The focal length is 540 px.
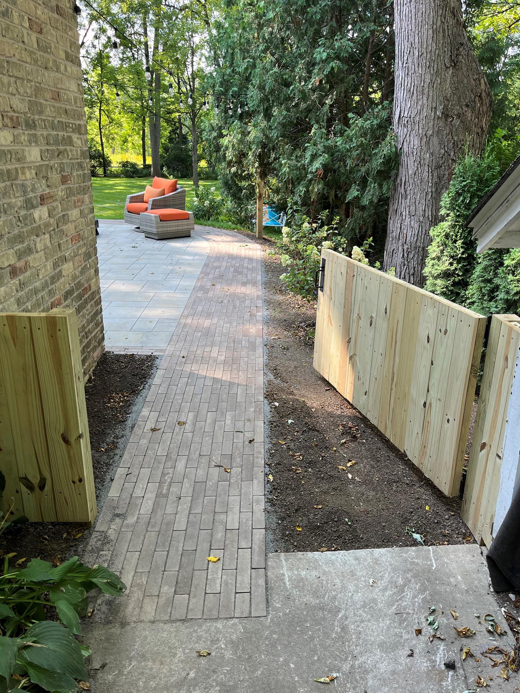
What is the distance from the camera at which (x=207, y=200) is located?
18.2m

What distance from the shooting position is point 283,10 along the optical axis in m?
10.3

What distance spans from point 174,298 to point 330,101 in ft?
16.0

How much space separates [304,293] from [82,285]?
13.4 feet

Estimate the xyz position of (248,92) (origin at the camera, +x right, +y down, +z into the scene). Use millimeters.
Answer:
(-263, -5857, 12461)

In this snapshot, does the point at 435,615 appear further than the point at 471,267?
No

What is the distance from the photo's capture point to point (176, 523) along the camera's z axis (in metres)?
3.42

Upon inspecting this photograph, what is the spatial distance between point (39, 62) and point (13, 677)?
4.08 metres

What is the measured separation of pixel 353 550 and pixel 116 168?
118 feet

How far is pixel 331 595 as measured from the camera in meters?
2.86

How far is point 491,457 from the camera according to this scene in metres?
3.17

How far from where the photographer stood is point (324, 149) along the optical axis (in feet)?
31.8

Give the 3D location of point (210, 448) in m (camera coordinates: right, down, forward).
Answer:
(-0.40, 0.82, 4.34)

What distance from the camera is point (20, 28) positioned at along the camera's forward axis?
3.79 meters

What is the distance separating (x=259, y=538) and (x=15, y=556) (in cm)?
140

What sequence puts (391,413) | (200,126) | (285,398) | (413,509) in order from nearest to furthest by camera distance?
(413,509)
(391,413)
(285,398)
(200,126)

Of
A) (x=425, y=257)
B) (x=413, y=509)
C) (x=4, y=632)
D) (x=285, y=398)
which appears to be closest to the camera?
(x=4, y=632)

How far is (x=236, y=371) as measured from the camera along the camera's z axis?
5.93m

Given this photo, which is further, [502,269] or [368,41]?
[368,41]

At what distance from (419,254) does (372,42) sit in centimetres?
506

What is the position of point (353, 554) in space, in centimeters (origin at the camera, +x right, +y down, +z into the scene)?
(55, 122, 317)

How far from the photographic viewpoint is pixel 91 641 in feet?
8.39

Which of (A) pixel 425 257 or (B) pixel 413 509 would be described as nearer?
(B) pixel 413 509
